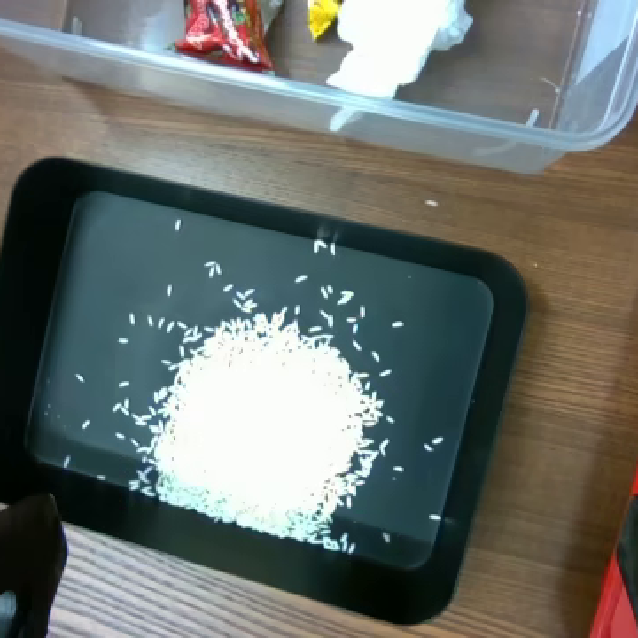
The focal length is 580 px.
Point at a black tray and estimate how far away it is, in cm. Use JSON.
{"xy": [116, 236], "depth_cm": 33.2}
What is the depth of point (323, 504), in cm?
31.9
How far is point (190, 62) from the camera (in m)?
0.23
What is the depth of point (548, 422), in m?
0.31
